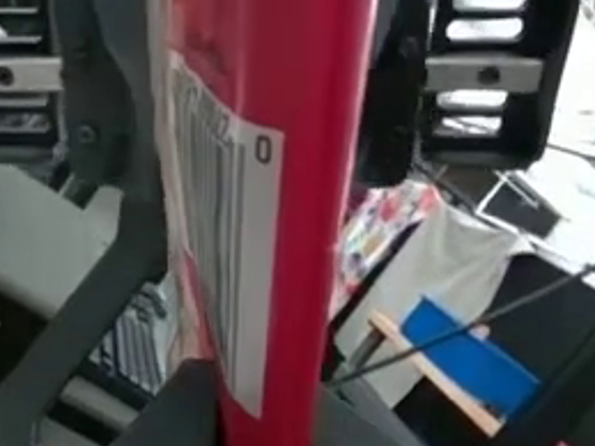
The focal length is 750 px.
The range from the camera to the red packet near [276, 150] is 6.9 centimetres.
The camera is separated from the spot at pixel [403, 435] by 322.9 centimetres.
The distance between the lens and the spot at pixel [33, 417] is 53.0 centimetres.
